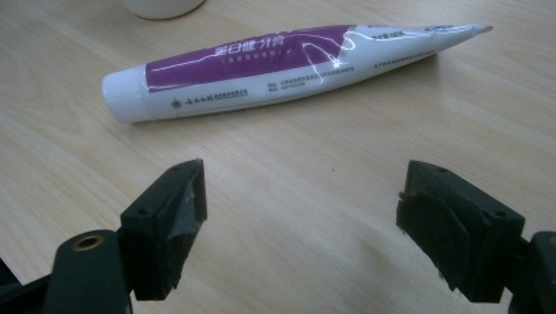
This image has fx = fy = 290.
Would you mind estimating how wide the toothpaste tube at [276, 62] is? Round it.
About 0.03 m

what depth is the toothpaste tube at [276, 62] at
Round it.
About 0.15 m

